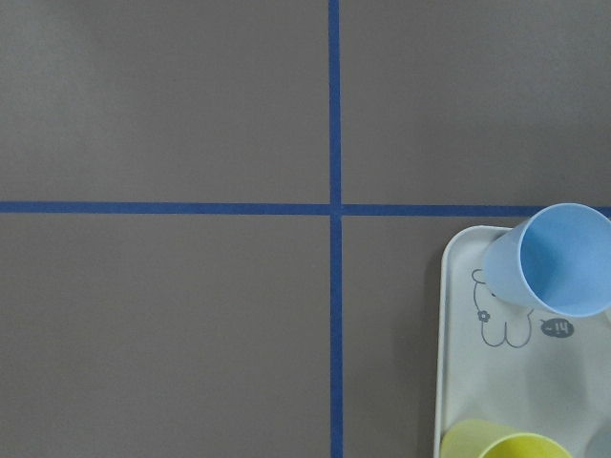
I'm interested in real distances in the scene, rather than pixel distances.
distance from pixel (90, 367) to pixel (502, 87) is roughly 0.423 metres
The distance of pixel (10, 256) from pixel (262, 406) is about 0.230 metres.
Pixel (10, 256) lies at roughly 0.347 metres from the camera.
